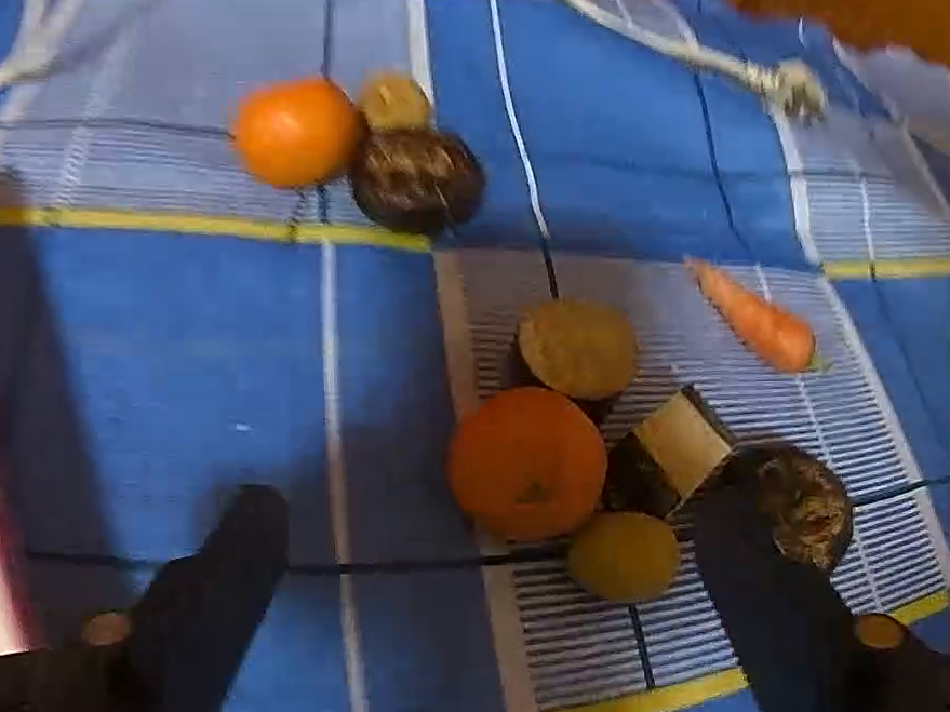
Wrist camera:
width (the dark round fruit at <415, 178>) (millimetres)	45
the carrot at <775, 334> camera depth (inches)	9.0
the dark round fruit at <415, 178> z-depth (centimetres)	21.4
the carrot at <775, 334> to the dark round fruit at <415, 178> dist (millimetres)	139
